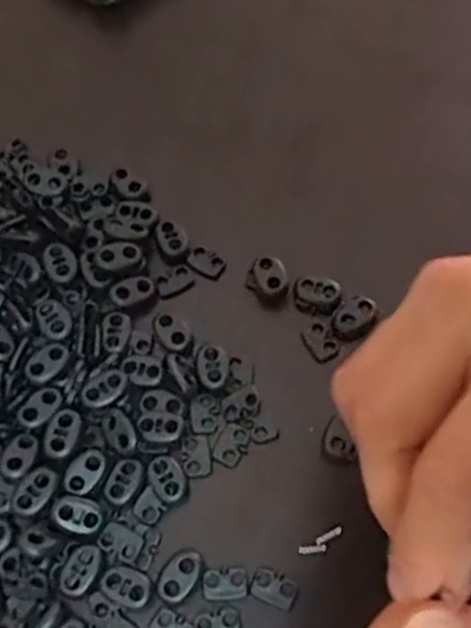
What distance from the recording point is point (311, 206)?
16.53 inches

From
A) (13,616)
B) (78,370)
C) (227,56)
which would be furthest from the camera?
(227,56)

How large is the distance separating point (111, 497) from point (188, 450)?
1.47 inches

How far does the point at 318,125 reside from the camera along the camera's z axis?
40.3 cm

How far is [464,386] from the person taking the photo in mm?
191

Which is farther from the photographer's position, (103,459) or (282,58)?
(282,58)

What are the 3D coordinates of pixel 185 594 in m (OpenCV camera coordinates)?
(-0.020, 0.111, 0.284)

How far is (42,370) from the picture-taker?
1.038 feet

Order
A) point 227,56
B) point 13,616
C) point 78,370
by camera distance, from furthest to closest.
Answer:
point 227,56
point 78,370
point 13,616

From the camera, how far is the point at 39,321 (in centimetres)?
32.9

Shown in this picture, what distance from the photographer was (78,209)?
359 mm

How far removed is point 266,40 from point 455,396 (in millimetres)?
289

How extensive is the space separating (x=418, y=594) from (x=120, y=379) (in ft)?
0.530

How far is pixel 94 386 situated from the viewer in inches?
12.31

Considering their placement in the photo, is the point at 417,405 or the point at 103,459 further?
the point at 103,459

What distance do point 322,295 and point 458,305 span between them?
5.82 inches

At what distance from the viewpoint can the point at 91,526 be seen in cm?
29.2

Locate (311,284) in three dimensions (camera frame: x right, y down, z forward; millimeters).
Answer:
(35, -14, 336)

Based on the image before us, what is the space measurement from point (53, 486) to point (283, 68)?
0.852ft

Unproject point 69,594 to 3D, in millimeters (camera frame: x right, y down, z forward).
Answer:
(-66, 111, 284)

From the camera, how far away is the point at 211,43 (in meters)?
0.413

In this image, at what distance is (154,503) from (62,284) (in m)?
0.109

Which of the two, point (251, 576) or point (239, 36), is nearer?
point (251, 576)
